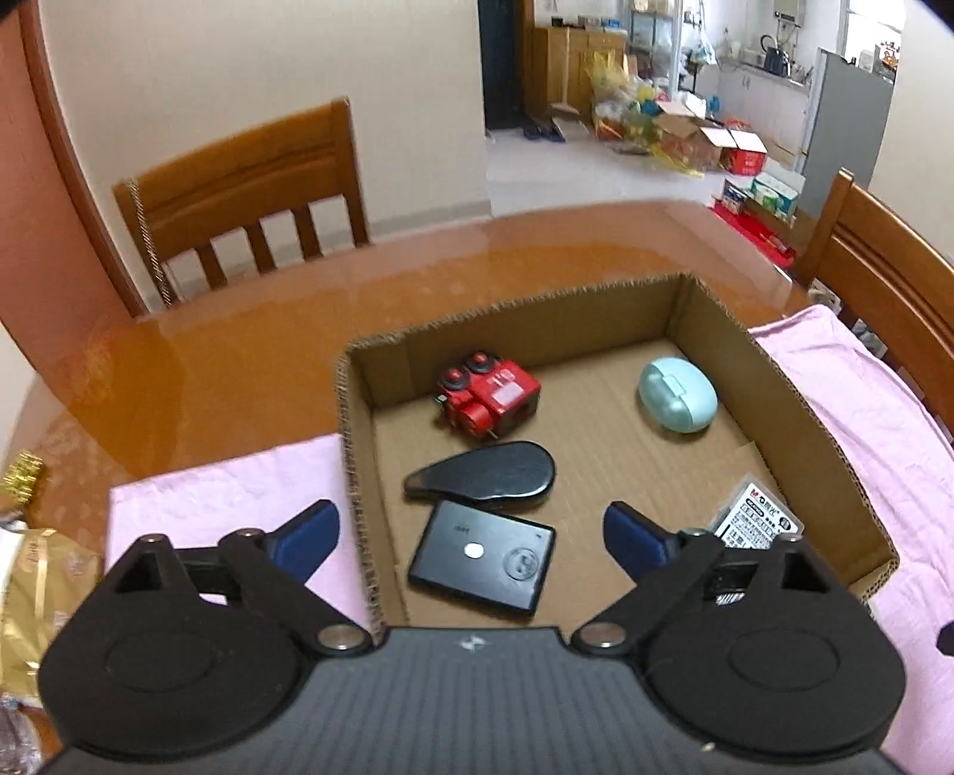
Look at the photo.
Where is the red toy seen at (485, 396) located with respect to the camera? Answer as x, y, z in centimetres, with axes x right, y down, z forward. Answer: (0.8, -0.1, 26.2)
